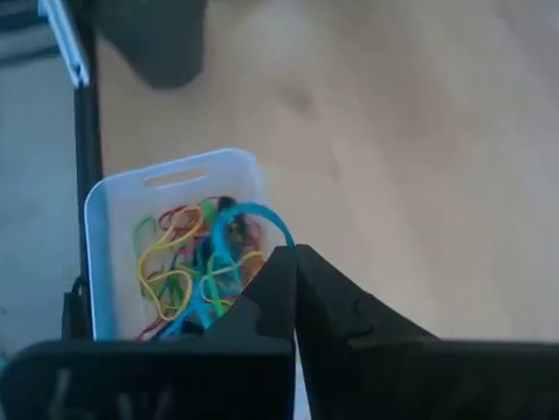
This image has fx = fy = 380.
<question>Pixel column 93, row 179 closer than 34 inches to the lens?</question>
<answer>yes</answer>
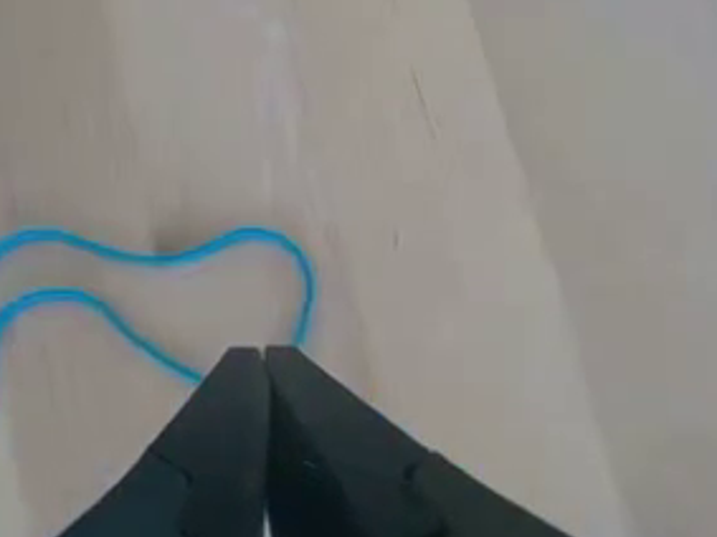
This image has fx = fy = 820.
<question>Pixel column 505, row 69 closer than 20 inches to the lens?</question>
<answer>yes</answer>
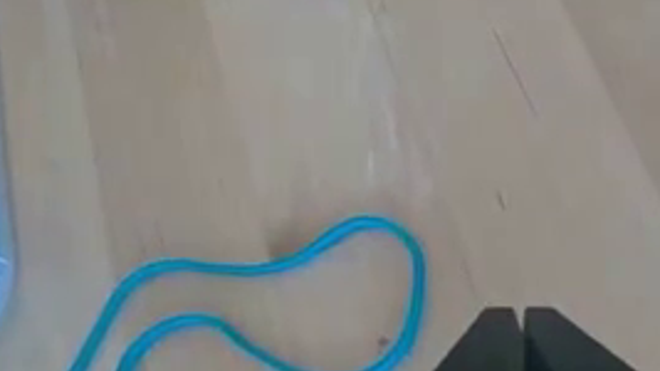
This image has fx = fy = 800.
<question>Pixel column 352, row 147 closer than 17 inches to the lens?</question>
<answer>yes</answer>
